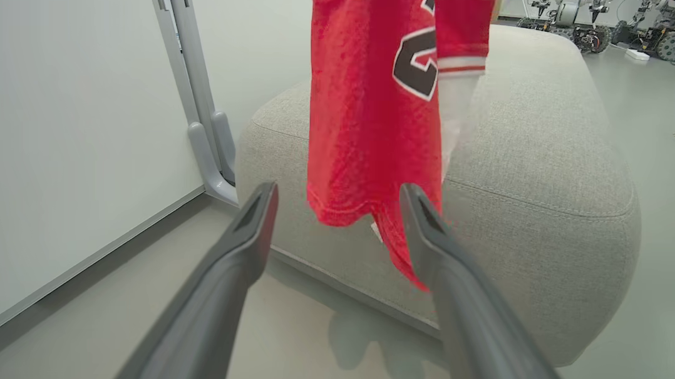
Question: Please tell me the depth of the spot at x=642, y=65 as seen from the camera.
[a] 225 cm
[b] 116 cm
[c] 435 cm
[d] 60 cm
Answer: a

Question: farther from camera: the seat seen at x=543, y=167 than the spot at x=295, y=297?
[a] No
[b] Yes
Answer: a

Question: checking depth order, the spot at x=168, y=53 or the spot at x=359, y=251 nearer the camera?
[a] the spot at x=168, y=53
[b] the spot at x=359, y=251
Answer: b

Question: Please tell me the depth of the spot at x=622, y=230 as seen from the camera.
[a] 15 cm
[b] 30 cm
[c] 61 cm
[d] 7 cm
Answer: b

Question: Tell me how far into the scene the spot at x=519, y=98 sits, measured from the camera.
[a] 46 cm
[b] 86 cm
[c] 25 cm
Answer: a

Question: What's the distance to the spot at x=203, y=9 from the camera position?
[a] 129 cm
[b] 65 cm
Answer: b

